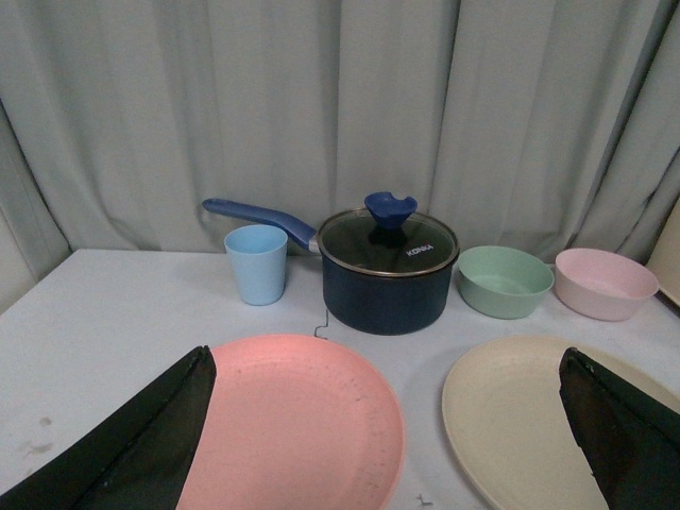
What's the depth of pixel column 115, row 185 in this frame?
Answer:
57.6 cm
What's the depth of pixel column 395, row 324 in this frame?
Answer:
48.8 cm
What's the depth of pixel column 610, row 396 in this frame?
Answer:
8.2 cm
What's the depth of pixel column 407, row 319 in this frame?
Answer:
48.6 cm
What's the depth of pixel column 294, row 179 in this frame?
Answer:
55.9 cm
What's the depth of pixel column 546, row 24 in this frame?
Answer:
44.6 cm
